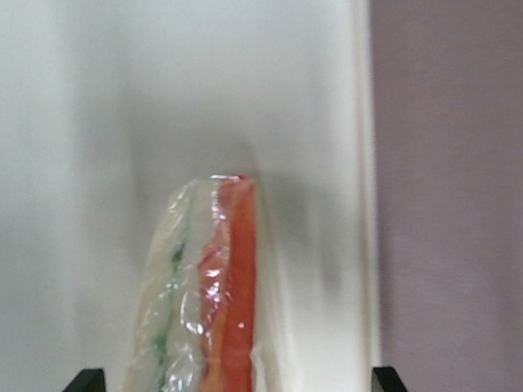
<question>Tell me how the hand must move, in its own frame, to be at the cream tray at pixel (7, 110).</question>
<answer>Using the gripper's own axes, the move from the fingertips to the cream tray at pixel (7, 110) is 0.130 metres left, 0.098 metres up and 0.095 metres forward.</answer>
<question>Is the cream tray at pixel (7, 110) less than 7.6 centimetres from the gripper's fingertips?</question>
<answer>no</answer>
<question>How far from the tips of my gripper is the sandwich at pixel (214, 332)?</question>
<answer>The distance from the fingertips to the sandwich at pixel (214, 332) is 0.022 metres.</answer>
